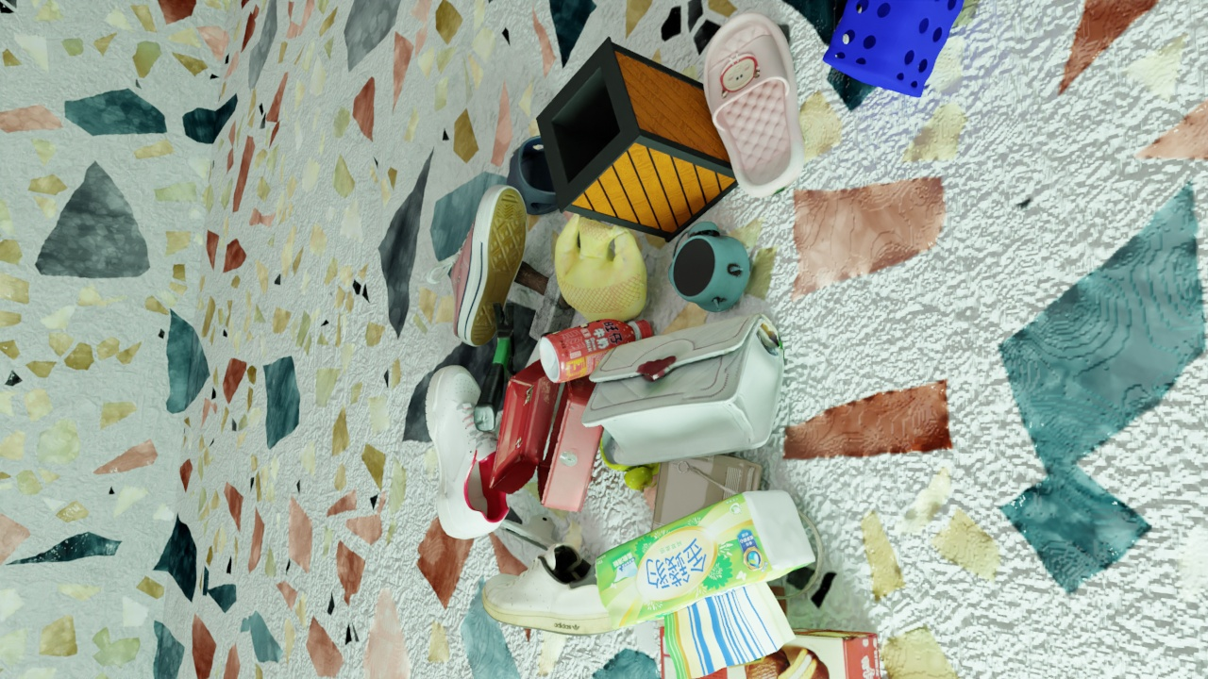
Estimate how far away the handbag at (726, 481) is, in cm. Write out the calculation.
Edge pixels: (658, 466), (824, 561)
Physical span across the line of sight ~ 20.2 cm
Apparent span = sqrt((824 - 658)**2 + (561 - 466)**2) = 191 px
Focal length ~ 870 px
Depth = focal length * physical span / apparent span = 870 * 20.2 / 191 = 92.0 cm
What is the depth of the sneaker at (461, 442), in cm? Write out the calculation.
Edge pixels: (443, 366), (477, 538)
Physical span across the line of sight ~ 23.3 cm
Apparent span = sqrt((477 - 443)**2 + (538 - 366)**2) = 175 px
Depth = focal length * physical span / apparent span = 870 * 23.3 / 175 = 115.8 cm
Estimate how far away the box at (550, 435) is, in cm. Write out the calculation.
Edge pixels: (584, 377), (552, 509)
Physical span across the line of sight ~ 17.2 cm
Apparent span = sqrt((584 - 552)**2 + (509 - 377)**2) = 136 px
Depth = focal length * physical span / apparent span = 870 * 17.2 / 136 = 110.0 cm
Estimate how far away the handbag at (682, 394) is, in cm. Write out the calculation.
Edge pixels: (585, 408), (782, 379)
Physical span across the line of sight ~ 21.4 cm
Apparent span = sqrt((782 - 585)**2 + (408 - 379)**2) = 199 px
Depth = focal length * physical span / apparent span = 870 * 21.4 / 199 = 93.6 cm
